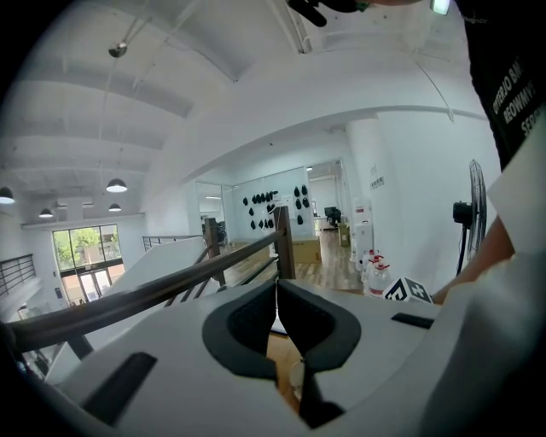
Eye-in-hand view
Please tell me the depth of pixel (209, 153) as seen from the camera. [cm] 177.2 cm
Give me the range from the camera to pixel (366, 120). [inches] 47.5 in
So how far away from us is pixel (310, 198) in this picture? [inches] 121.5 in
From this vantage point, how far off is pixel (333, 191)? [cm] 564.4 cm
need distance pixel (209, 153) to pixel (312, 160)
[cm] 235.0 cm
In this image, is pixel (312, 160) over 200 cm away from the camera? yes
